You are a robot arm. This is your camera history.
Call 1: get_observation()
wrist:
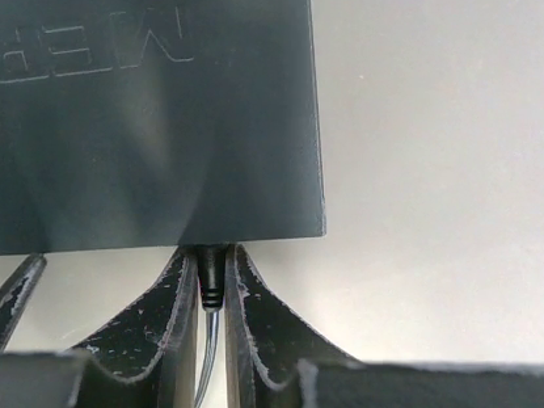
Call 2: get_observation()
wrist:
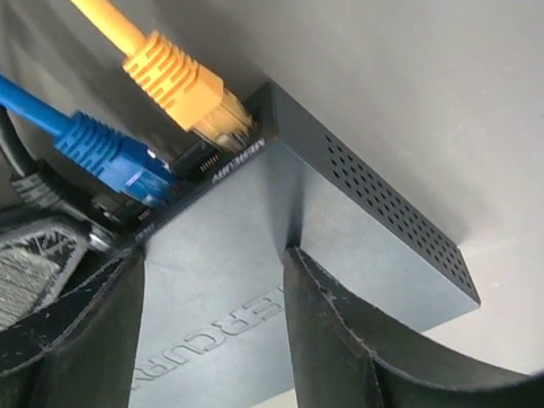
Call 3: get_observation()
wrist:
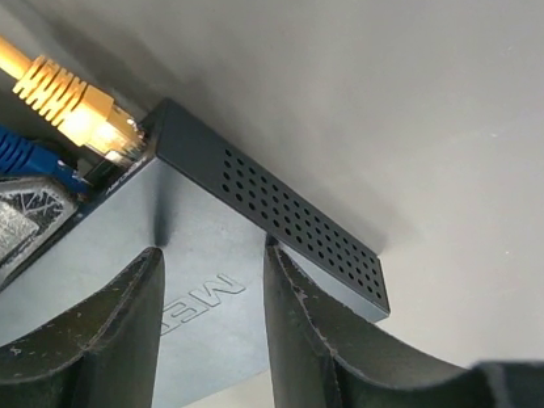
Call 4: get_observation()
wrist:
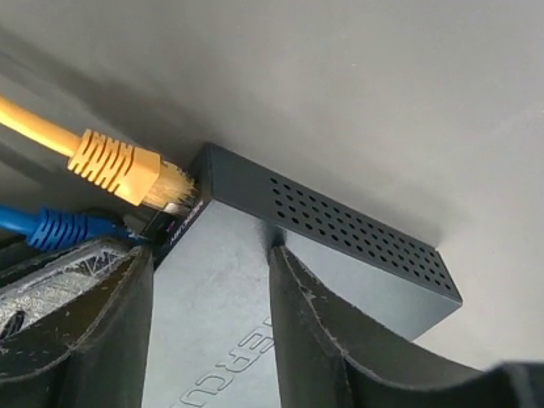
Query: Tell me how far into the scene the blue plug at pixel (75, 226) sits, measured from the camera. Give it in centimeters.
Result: 15
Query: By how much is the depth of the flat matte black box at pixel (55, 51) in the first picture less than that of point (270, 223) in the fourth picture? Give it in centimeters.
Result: 4
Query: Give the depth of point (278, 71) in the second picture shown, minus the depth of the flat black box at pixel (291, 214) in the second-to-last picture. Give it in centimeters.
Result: -3
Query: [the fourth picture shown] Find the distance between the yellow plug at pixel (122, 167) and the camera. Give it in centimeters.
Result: 14
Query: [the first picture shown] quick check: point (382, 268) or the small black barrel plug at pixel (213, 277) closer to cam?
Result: small black barrel plug at pixel (213, 277)
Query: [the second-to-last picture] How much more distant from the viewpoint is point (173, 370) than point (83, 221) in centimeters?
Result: 6
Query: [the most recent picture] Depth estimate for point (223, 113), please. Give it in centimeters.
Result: 15
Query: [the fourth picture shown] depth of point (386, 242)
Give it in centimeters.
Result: 18
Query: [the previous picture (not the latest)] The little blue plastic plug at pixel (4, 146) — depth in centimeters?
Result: 14
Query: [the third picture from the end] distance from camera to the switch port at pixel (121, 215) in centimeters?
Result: 15
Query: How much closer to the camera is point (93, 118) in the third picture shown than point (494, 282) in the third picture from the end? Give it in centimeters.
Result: 8
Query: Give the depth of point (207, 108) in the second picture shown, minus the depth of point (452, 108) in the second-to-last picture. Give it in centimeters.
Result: -3
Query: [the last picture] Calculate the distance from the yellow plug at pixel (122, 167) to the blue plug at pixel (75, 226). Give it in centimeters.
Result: 3
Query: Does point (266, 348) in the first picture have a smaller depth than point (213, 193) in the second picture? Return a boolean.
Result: true
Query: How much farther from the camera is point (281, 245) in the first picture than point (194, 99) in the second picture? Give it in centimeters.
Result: 3
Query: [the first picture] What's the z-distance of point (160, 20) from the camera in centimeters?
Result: 11
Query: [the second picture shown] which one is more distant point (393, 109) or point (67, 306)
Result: point (393, 109)
